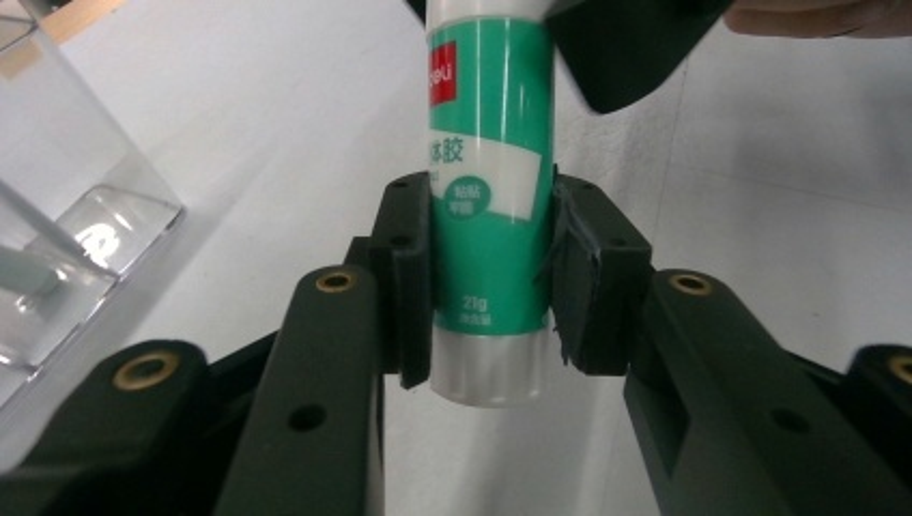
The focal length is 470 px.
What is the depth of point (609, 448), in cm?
14.1
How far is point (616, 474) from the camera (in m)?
0.136
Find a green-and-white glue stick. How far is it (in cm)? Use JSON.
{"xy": [491, 50], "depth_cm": 8.2}
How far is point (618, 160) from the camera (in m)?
0.211
